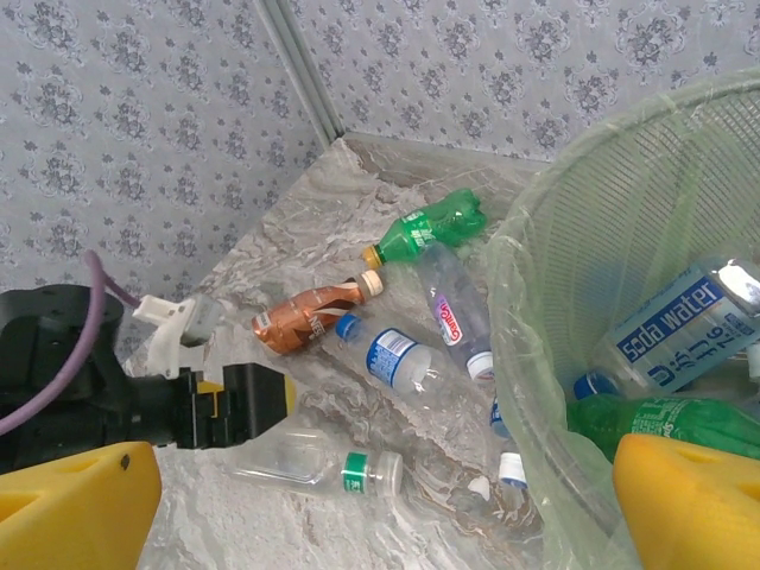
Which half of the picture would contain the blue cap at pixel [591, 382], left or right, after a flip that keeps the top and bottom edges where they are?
Left.

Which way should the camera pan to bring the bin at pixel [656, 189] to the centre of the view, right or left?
Right.

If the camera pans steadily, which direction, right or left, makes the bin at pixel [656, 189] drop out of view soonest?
Left.

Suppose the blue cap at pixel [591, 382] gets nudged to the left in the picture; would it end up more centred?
Yes.

